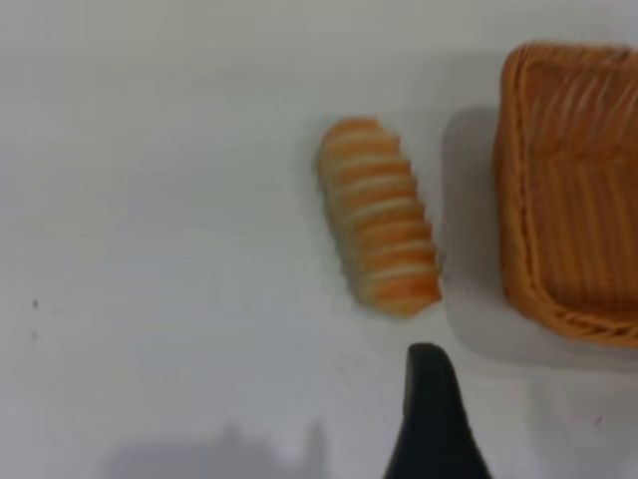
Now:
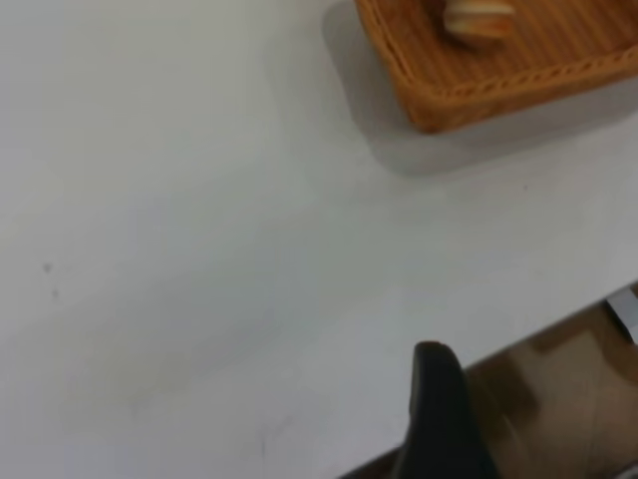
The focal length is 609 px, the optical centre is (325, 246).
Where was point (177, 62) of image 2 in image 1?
[299, 94]
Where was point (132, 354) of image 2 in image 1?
[105, 458]
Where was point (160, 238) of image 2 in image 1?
[196, 314]
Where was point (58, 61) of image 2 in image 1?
[166, 38]
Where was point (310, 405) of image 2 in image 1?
out of view
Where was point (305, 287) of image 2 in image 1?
[335, 454]
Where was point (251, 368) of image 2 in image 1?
out of view
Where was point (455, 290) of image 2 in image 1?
out of view
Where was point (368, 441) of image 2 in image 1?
out of view
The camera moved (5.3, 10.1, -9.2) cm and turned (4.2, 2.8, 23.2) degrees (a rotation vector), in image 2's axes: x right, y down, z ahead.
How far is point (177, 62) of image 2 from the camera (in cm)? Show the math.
In image 1: (299, 94)
Lens distortion: small
With the camera's turn undone = (299, 94) rotated by (-4.2, -2.8, -23.2) degrees = (222, 167)
Shift in y = 167 - 62 = 105 px
Pixels from centre = 167 - 246 = -79 px
Depth = (focal length * move down - pixels from centre * move ahead) / shift = (609 * 10.1 - (-79) * (-9.2)) / 105 = (6150.9 - 726.8) / 105 = 5424.1 / 105 = 51.7 cm
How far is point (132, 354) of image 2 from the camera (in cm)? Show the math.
In image 1: (105, 458)
Lens distortion: small
With the camera's turn undone = (105, 458) rotated by (-4.2, -2.8, -23.2) degrees = (180, 592)
Shift in y = 592 - 354 = 238 px
Pixels from centre = 592 - 246 = 346 px
Depth = (focal length * move down - pixels from centre * move ahead) / shift = (609 * 10.1 - 346 * (-9.2)) / 238 = (6150.9 - (-3183.2)) / 238 = 9334.1 / 238 = 39.2 cm
